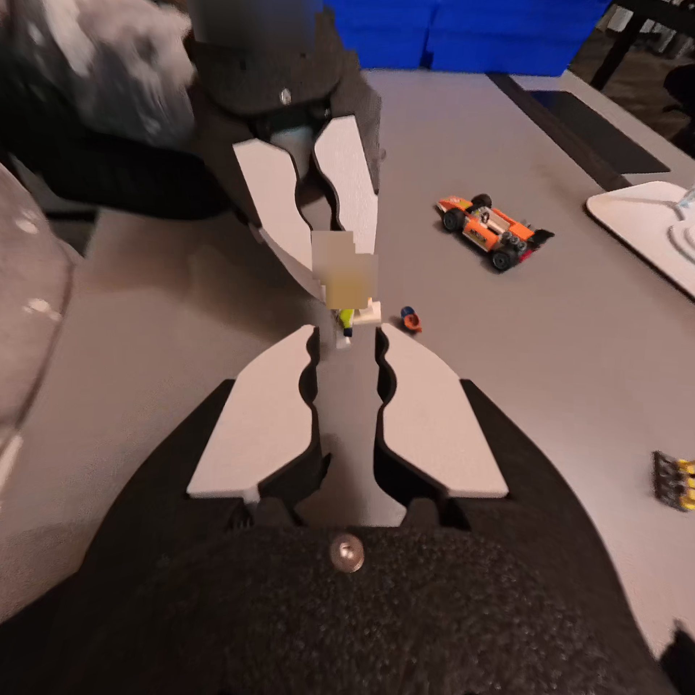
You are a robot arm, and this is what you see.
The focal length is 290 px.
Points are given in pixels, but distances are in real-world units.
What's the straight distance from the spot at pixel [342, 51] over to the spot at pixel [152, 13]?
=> 0.178 meters
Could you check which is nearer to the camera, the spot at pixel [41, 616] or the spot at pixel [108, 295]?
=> the spot at pixel [41, 616]
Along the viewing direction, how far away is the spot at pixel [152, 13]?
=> 0.210 meters
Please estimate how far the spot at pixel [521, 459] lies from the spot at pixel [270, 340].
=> 0.178 meters
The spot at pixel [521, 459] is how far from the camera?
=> 0.069 meters
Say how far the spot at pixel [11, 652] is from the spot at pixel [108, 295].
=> 0.199 meters
